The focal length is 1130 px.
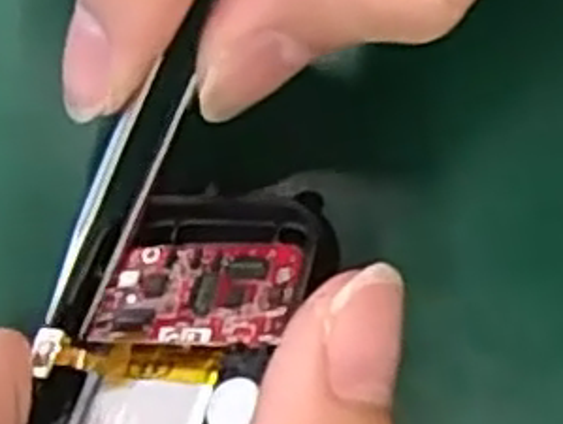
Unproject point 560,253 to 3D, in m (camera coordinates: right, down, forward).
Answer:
(0.039, 0.006, 0.163)

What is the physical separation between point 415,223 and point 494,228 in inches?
0.44

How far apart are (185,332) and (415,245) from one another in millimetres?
37

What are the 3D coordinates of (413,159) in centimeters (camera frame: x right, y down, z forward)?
(1.9, -0.8, 16.3)

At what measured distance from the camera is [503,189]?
0.538 feet

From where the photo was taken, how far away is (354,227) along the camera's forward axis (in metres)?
0.161

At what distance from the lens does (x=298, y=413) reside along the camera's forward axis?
0.120 meters

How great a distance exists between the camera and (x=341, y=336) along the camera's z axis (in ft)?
0.407

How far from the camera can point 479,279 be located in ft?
0.530

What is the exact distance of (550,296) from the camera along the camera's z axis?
0.162m

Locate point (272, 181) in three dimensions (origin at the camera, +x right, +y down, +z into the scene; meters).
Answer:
(-0.001, -0.004, 0.160)

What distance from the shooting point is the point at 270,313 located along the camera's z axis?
0.459 feet

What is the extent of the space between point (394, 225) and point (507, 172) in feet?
0.059

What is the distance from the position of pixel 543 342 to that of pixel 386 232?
2.6 cm

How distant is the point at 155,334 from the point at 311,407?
3.2cm

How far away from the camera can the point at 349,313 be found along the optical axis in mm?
125

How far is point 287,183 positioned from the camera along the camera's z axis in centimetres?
16.0
